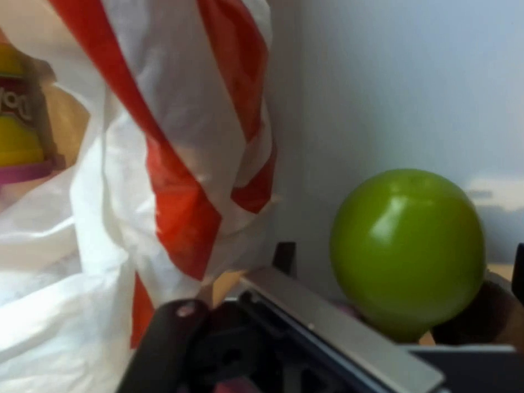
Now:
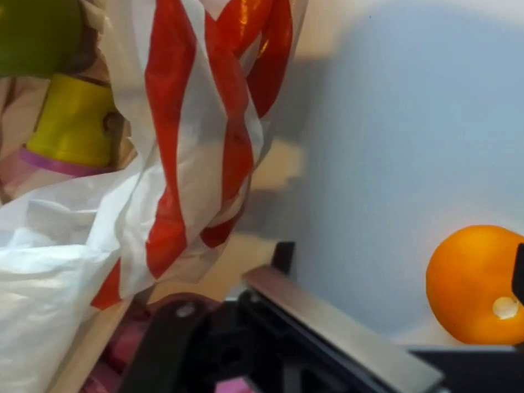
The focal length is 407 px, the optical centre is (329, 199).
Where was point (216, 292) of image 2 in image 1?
hidden
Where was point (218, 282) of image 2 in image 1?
hidden
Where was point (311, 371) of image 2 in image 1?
on the gripper
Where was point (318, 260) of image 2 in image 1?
hidden
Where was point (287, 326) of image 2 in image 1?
on the gripper
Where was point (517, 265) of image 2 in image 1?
on the gripper
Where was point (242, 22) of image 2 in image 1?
out of view
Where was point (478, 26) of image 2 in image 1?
out of view
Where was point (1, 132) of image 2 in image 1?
out of view
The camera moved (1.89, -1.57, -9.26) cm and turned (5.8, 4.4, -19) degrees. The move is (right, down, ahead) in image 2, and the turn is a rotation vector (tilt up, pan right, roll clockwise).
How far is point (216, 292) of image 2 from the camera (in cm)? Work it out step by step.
Match in image 1: hidden, so can't triangulate
Depth ≈ 31.2 cm
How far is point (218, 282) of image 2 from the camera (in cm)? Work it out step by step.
Match in image 1: hidden, so can't triangulate
Depth ≈ 31.0 cm
